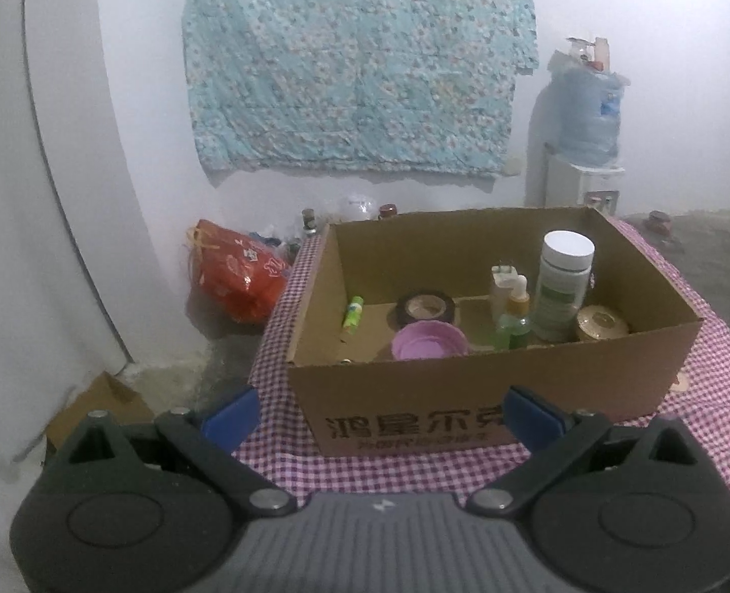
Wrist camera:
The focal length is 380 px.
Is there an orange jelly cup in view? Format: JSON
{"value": false}
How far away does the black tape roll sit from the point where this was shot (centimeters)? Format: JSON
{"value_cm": 45.3}
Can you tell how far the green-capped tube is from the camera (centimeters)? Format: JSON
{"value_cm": 44.5}
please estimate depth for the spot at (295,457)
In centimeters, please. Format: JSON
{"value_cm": 30.2}
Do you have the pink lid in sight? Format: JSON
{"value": true}
